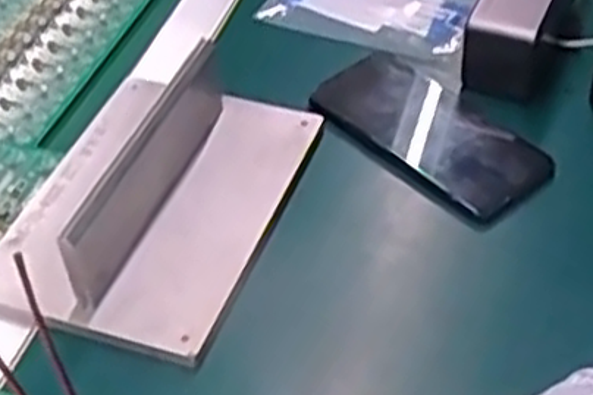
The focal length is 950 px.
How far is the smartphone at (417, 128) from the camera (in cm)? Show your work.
Edges: (337, 72), (528, 197)
Physical size parallel to the image plane ≈ 14.3 cm
Size in pixels = sqrt((528 - 337)^2 + (197 - 72)^2) = 228 px
Depth = focal length * physical size / size in pixels = 950 * 14.3 / 228 = 59.6 cm
